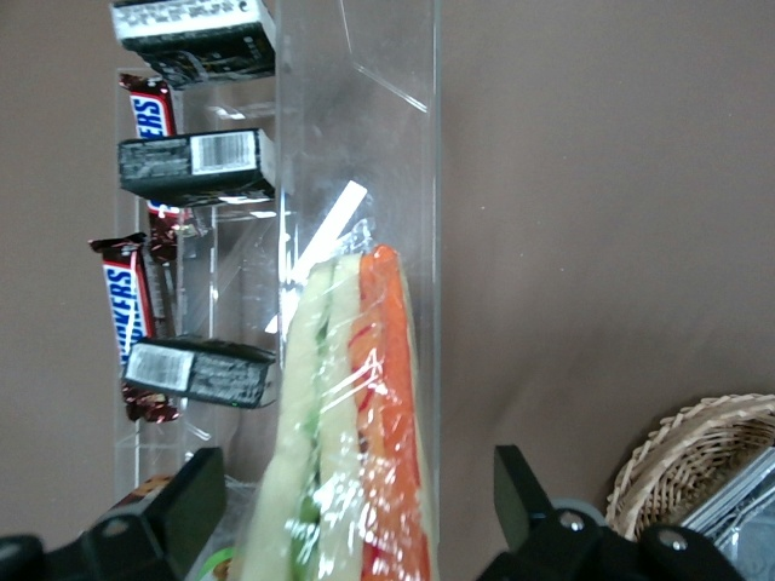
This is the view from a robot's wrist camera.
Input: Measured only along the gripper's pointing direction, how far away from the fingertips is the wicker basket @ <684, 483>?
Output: 168mm
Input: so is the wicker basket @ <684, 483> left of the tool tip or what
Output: no
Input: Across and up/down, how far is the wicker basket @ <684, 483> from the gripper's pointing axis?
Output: right by 220mm, down by 108mm
